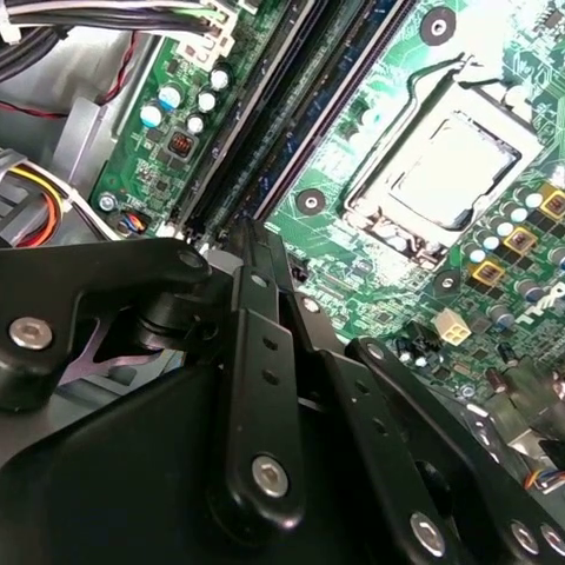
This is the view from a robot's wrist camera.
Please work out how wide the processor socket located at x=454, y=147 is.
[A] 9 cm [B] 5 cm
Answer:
[B] 5 cm
